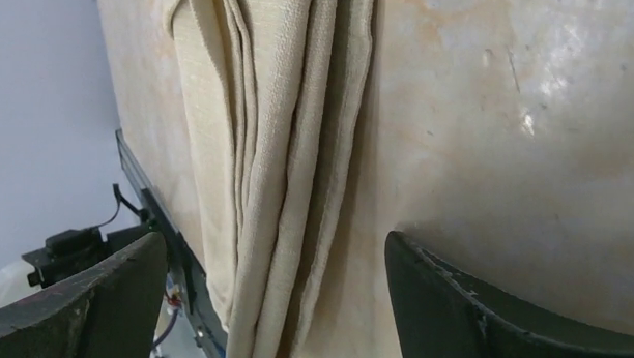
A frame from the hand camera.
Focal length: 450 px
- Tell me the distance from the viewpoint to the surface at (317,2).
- 0.144 m.
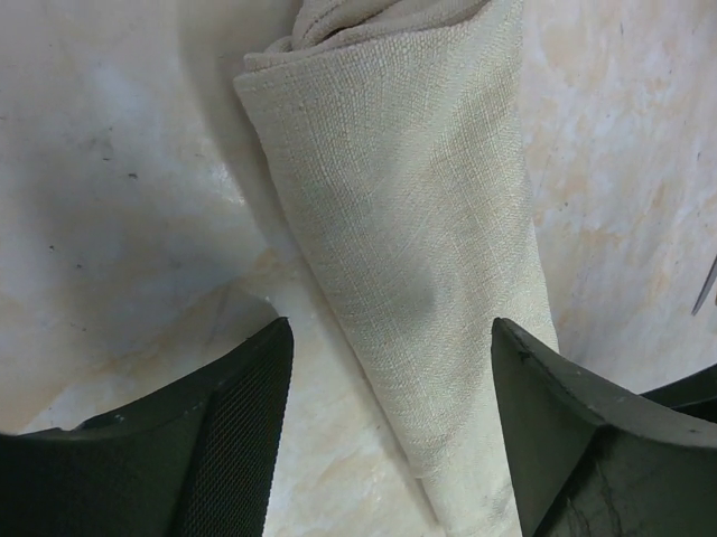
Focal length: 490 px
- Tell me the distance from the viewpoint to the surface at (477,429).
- 0.206 m.
